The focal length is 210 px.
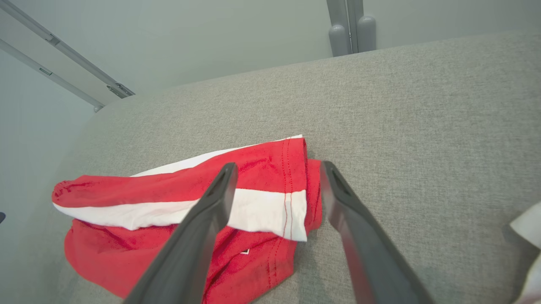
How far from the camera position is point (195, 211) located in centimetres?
7.4

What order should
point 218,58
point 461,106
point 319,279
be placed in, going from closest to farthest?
point 319,279, point 461,106, point 218,58

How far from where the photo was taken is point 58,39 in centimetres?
72.2

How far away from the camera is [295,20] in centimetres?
49.3

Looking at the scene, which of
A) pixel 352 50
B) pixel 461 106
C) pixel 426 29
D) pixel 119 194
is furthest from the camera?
pixel 352 50

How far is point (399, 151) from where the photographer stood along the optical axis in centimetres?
17.5

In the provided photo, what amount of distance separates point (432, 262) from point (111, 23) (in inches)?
35.63

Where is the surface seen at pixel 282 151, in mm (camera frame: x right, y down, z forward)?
(10, 1, 181)

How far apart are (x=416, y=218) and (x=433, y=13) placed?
18.79 inches

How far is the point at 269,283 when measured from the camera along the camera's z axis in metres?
0.152

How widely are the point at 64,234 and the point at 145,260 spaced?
0.258 m

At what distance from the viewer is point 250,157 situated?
0.624 ft

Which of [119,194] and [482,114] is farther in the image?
[119,194]

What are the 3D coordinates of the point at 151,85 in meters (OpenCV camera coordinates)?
(-0.504, -0.277, 0.870)

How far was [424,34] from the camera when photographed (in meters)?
0.448

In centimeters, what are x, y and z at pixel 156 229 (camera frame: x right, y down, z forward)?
(-11.0, 7.6, 19.8)

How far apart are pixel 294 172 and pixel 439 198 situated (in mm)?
106

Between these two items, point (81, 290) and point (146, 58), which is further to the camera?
point (146, 58)

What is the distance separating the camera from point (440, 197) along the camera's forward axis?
0.148 metres

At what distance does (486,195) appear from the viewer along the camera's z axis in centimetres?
13.8

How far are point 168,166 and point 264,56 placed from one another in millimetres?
466

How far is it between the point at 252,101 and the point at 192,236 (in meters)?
0.240

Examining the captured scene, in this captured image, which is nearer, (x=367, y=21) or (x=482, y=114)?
(x=482, y=114)
